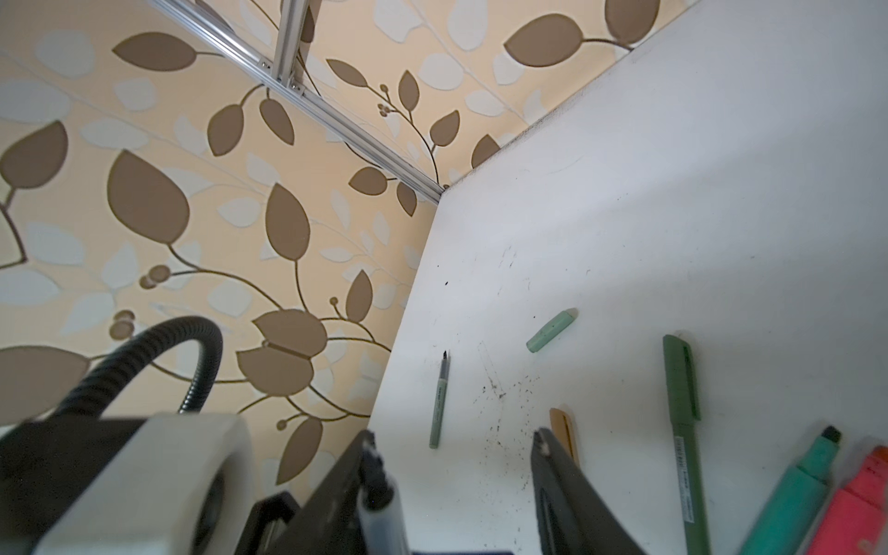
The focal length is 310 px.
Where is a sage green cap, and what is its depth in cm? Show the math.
Location: (551, 330)
Opposite edges: (528, 349), (576, 308)
Apparent size = √((576 − 528)² + (349 − 308)²) = 63 px
True size ≈ 6.4 cm
Distance = focal length × true size ÷ apparent size = 310 × 6.4 ÷ 63 = 31.5 cm
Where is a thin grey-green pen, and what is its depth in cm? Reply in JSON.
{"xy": [440, 403], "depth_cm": 42.9}
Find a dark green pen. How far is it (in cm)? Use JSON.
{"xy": [682, 408], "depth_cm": 21.0}
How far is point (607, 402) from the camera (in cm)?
25.8
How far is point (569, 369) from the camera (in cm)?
29.9
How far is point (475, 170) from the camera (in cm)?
68.7
